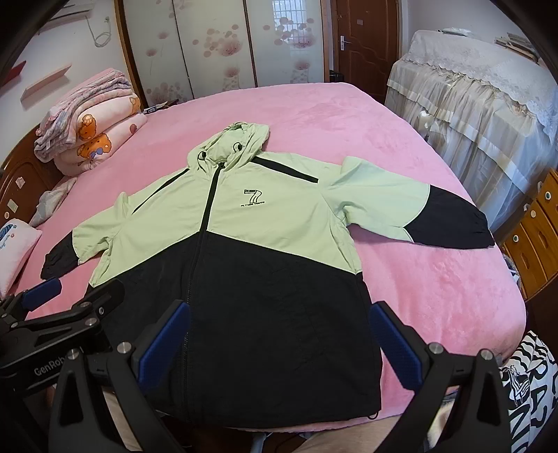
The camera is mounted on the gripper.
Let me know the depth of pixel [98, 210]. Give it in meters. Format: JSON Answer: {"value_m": 0.540}
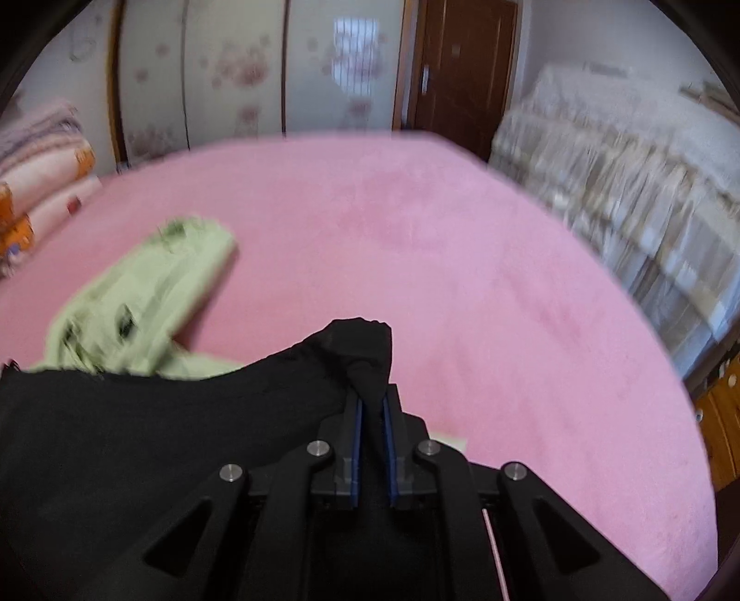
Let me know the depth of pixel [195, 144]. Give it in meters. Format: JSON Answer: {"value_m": 1.412}
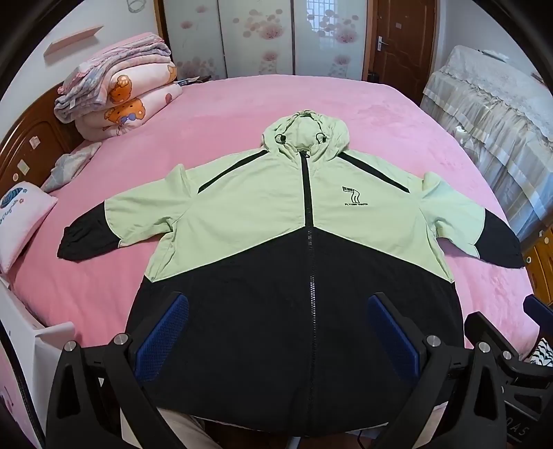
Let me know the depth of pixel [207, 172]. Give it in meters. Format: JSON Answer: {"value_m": 0.506}
